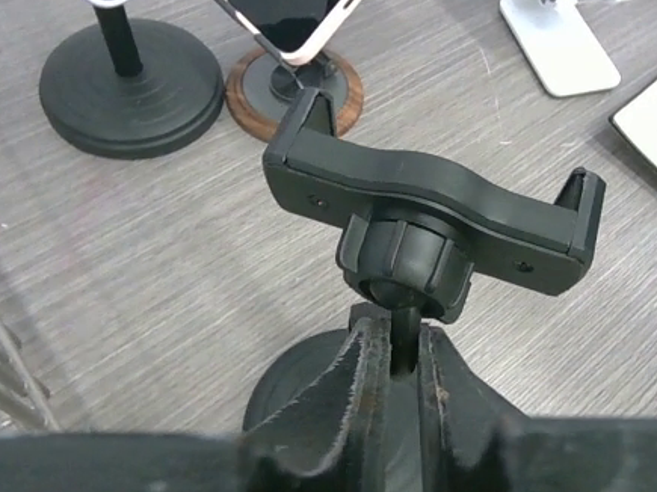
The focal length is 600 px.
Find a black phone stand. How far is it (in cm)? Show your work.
Location: (129, 89)
Endpoints: (47, 61), (217, 119)
Size in pixels = sqrt((217 - 47)^2 + (119 - 61)^2) = 180 px
Physical size: about 11.1 cm
Depth = focal length * physical size / size in pixels = 600 * 11.1 / 180 = 37.0 cm
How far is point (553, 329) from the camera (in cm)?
35.8
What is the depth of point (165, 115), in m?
0.367
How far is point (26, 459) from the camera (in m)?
0.033
